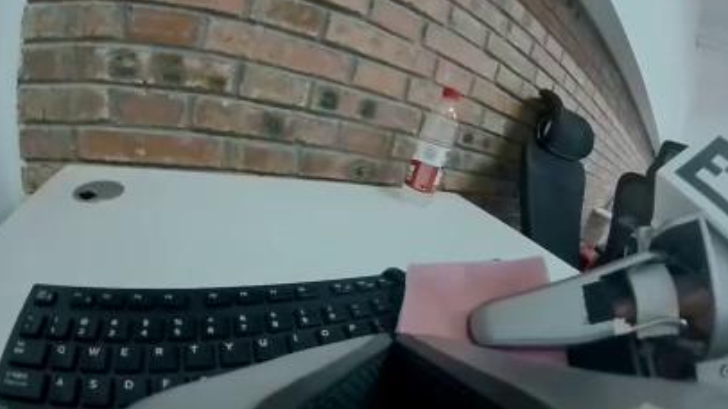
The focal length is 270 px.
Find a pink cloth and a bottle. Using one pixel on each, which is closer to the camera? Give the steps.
Pink cloth: at (443, 295), depth ~ 16.2 cm
Bottle: at (440, 128), depth ~ 45.9 cm
Compare the depths: 16.2 < 45.9
Answer: pink cloth
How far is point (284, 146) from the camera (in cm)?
44.4
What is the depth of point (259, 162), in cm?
43.3
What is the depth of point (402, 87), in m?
0.508
